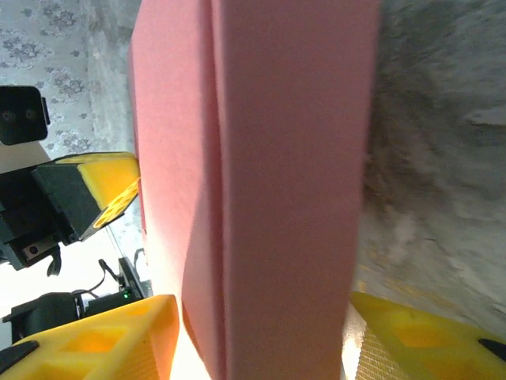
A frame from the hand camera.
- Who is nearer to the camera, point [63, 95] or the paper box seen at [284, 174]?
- It's the paper box seen at [284, 174].
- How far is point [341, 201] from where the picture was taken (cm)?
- Point [341, 201] sits about 6.6 cm away.
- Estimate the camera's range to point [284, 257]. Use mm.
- It's roughly 67 mm from the lens.
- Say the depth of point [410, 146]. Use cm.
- About 8.2 cm.
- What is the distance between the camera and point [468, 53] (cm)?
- It's about 6.8 cm away.
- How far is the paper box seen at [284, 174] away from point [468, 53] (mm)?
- Just about 50 mm.
